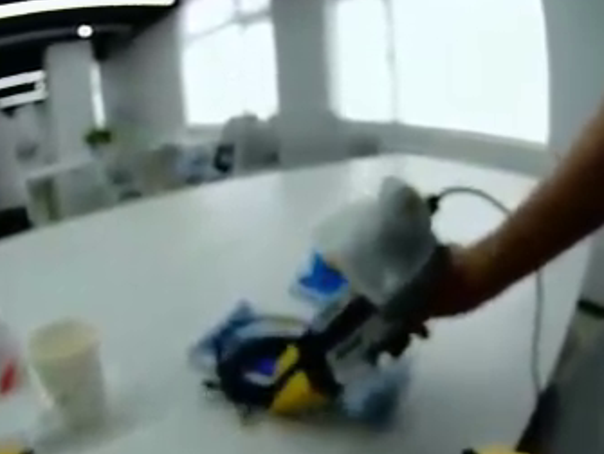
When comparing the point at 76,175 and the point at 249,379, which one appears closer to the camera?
the point at 249,379

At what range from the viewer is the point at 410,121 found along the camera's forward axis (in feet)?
8.837

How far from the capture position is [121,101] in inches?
220.57

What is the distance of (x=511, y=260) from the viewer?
0.252 metres

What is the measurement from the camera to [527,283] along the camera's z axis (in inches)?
22.13

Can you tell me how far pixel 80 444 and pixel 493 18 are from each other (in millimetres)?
2819

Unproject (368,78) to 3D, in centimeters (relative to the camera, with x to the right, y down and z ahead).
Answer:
(54.7, -117.8, 284.4)

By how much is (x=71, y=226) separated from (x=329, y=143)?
4.516ft

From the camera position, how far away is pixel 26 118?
4431 mm

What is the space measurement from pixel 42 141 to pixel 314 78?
4.108 meters

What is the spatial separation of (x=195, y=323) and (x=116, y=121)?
6403 millimetres

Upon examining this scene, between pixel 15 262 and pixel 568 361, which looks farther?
pixel 15 262

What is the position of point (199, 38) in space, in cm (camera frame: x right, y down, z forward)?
(-111.9, -231.0, 410.5)

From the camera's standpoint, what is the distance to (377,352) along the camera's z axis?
10.39 inches

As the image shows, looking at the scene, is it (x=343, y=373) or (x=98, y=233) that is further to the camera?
(x=98, y=233)

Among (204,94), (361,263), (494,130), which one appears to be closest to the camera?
(361,263)

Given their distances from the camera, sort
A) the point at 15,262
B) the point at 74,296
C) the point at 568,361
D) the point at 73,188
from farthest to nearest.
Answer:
the point at 73,188
the point at 15,262
the point at 74,296
the point at 568,361

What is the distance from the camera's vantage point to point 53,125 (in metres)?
4.540

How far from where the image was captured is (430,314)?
0.273 meters

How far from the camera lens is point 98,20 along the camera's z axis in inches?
173.39

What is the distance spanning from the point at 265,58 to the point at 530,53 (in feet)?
8.037

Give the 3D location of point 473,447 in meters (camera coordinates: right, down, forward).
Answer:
(0.151, 0.172, 0.258)

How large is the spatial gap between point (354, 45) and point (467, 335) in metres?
2.906
